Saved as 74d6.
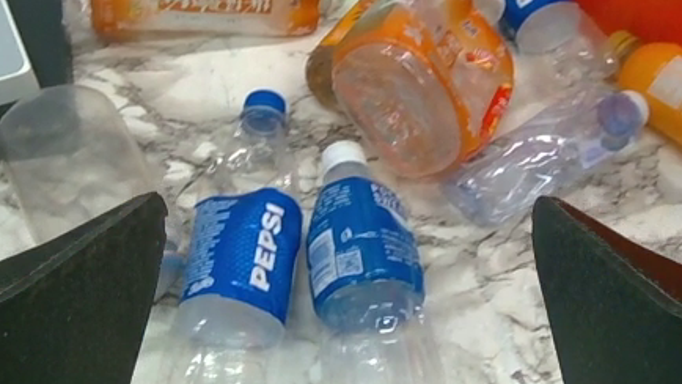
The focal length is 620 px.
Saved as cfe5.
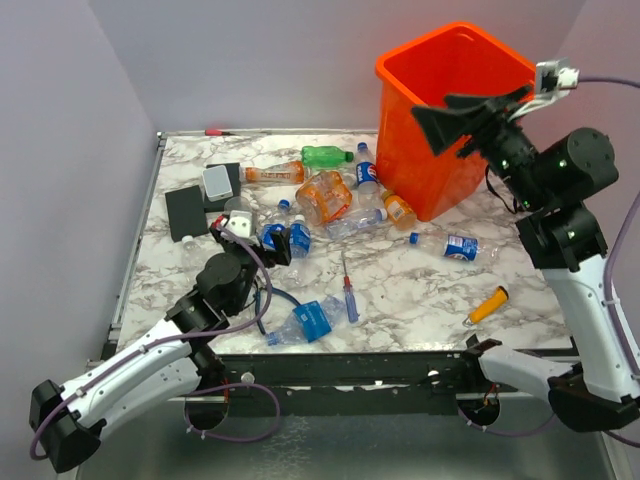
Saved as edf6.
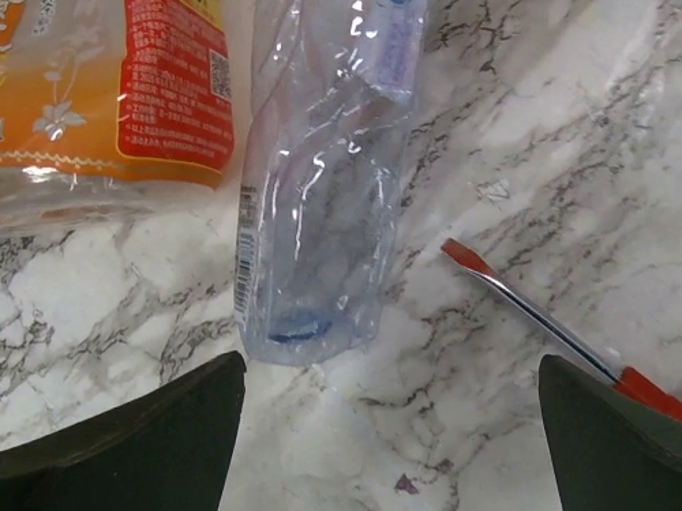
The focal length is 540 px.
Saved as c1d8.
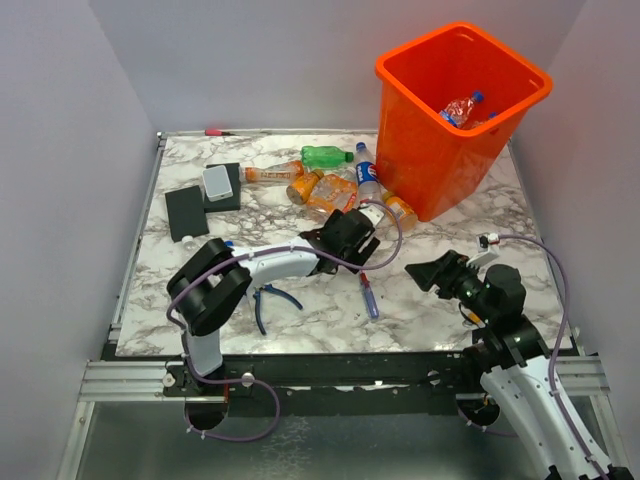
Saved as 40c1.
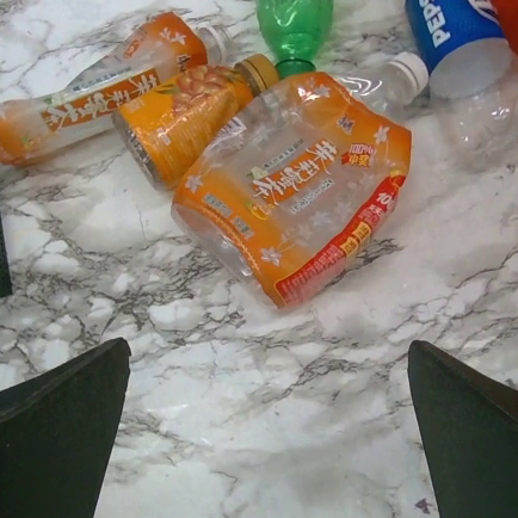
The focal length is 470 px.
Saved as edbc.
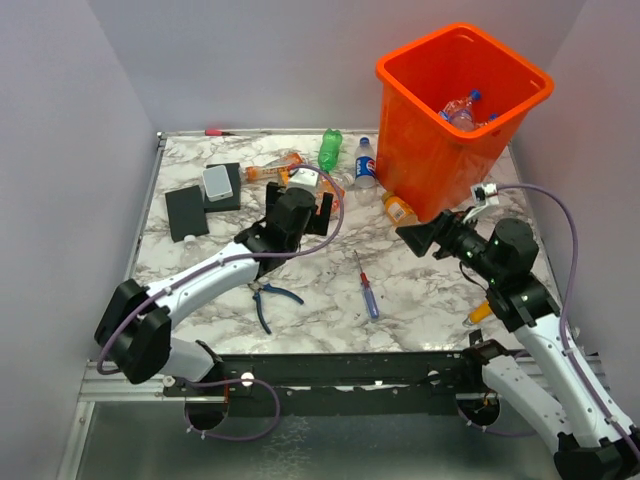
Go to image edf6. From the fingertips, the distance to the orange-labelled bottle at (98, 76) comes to 11.3 centimeters.
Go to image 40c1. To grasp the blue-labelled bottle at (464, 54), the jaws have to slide right.
